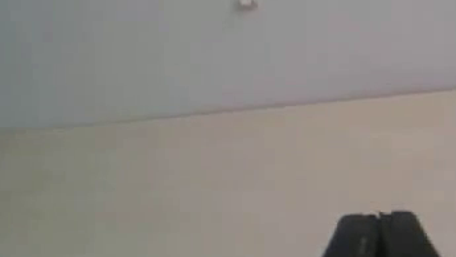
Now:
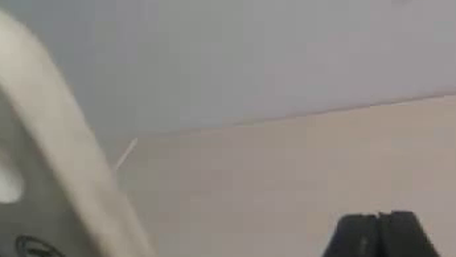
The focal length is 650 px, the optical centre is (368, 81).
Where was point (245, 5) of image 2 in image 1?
[82, 2]
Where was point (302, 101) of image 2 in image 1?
[138, 102]
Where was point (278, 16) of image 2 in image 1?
[115, 16]
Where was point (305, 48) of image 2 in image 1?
[142, 49]
